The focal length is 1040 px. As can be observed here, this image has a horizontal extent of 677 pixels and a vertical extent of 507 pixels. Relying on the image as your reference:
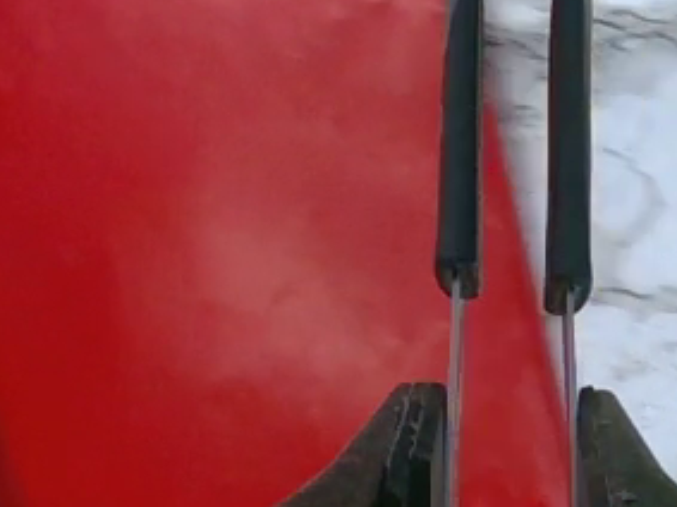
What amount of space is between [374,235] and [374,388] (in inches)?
1.91

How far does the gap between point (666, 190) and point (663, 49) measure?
39mm

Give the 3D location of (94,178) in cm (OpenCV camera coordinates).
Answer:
(-7.4, -2.3, 34.9)

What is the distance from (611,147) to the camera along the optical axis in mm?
287

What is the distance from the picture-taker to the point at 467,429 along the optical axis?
31.8cm

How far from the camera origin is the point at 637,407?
0.980 feet

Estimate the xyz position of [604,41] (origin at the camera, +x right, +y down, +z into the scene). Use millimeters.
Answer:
(74, -59, 283)

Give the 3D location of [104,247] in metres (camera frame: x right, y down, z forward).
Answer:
(-0.072, -0.002, 0.352)

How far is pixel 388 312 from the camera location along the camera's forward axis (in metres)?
0.320

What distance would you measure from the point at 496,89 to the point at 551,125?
6.20 inches

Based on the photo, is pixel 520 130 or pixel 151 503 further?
pixel 151 503

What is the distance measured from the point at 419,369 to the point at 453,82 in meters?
0.183

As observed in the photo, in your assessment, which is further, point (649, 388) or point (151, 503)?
point (151, 503)

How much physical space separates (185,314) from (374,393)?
0.218ft

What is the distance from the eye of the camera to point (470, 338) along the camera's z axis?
1.022ft

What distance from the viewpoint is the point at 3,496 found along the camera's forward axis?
0.383 meters

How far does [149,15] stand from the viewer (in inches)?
13.03

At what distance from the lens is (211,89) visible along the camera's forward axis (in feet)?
1.075

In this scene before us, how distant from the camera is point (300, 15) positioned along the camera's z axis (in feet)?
1.026

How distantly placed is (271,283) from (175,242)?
34mm
